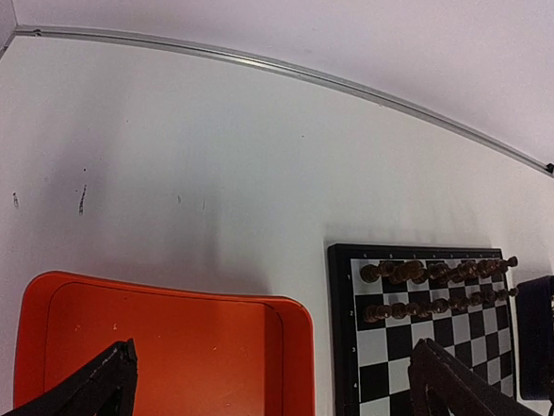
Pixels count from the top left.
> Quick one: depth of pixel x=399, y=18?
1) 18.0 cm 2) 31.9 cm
2) 31.9 cm
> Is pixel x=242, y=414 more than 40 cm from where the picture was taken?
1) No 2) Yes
1) No
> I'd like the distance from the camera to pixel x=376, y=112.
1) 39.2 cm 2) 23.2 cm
1) 39.2 cm
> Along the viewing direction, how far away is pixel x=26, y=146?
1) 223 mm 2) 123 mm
1) 223 mm
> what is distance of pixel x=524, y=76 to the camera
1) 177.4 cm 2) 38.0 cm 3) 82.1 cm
2) 38.0 cm
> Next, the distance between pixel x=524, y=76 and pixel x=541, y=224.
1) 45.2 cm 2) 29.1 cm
2) 29.1 cm
